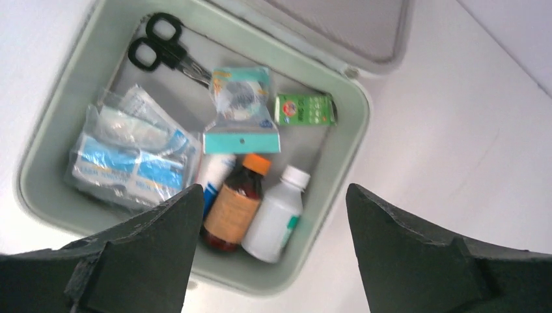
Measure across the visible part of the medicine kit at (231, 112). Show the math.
Actual size ~ 25.1 cm
Opposite edges: (72, 52), (353, 158)
Size in pixels = sqrt((353 - 72)**2 + (158 - 52)**2) = 300 px
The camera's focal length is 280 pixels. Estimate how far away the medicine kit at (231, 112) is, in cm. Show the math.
Depth = focal length * actual size / size in pixels = 280 * 25.1 / 300 = 23.4 cm
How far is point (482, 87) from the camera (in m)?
0.376
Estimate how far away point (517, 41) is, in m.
0.363
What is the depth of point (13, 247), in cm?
29.2
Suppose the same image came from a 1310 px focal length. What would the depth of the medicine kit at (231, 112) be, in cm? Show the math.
Depth = focal length * actual size / size in pixels = 1310 * 25.1 / 300 = 109.6 cm
